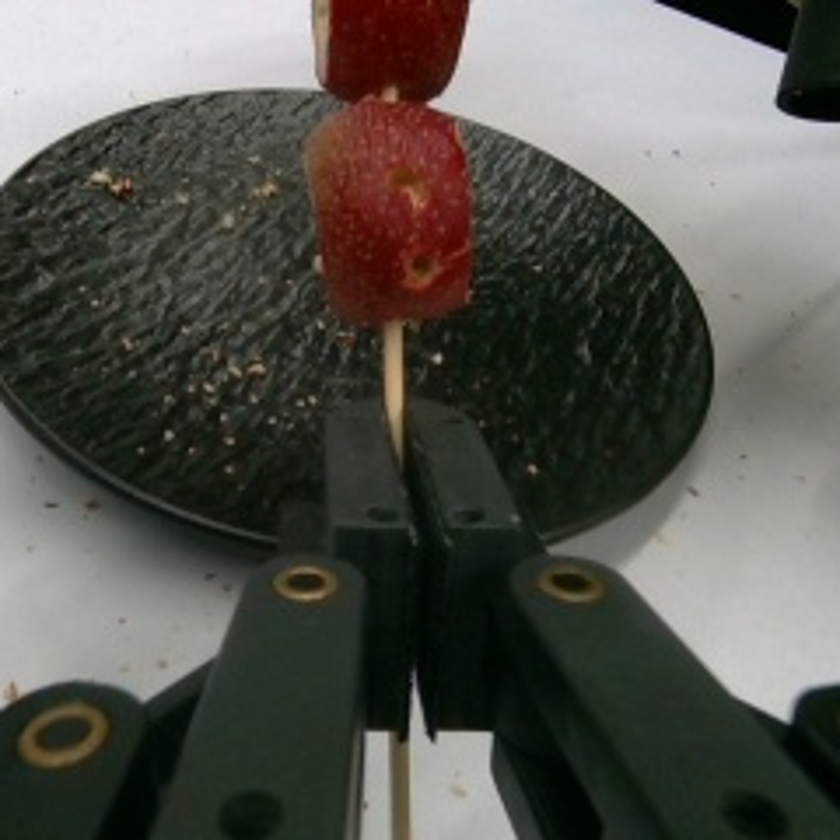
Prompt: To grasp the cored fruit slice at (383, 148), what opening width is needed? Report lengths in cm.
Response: 1.9 centimetres

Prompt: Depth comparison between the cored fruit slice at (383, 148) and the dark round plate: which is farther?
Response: The dark round plate

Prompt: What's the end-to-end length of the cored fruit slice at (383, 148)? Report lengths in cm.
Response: 2.7 centimetres

